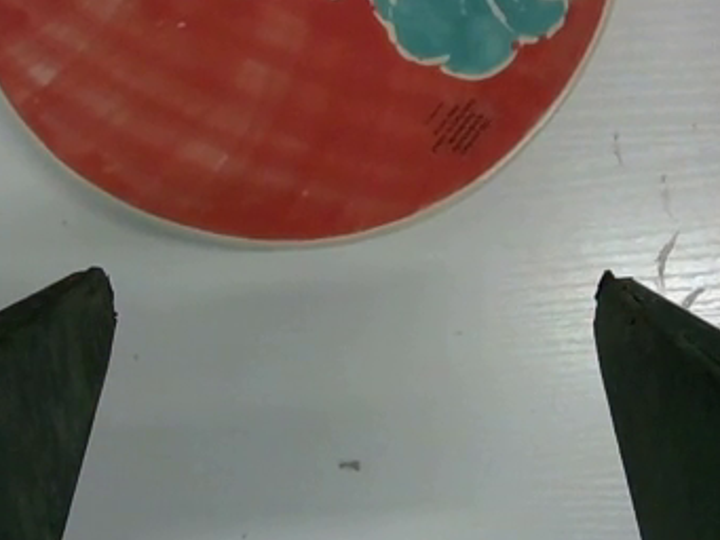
### From the red plate located at (233, 89), how far is the point at (581, 422)?
about 15.8 centimetres

### Find the distance between the point at (93, 121) and the point at (655, 62).
about 18.8 centimetres

### How far from the camera would you say the point at (110, 167) is?
about 26.4 centimetres

